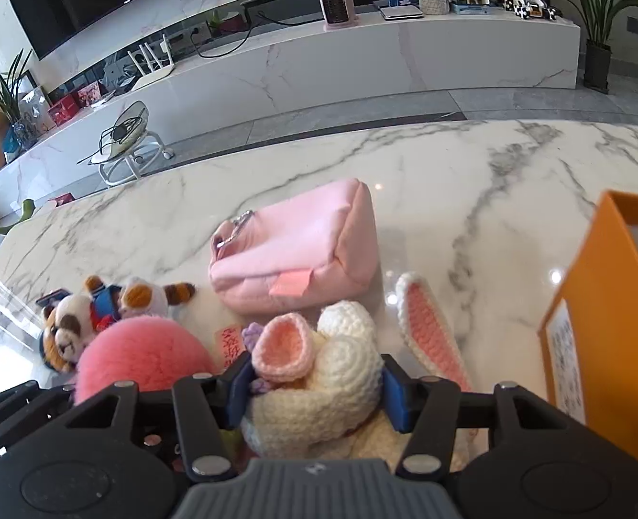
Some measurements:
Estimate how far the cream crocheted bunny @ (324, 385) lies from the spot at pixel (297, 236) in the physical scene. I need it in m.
approx 0.115 m
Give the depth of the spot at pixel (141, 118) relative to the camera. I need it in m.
Depth: 1.207 m.
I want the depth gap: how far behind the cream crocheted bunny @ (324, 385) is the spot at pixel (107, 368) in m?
0.023 m.
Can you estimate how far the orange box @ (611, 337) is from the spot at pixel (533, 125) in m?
Around 0.323 m.
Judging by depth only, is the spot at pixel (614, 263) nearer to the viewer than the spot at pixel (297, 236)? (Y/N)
Y.
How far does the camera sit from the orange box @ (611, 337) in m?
Somewhere near 0.103 m.
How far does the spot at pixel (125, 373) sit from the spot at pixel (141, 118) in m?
Estimated: 1.377 m.
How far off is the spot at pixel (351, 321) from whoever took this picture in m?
It's about 0.128 m away.
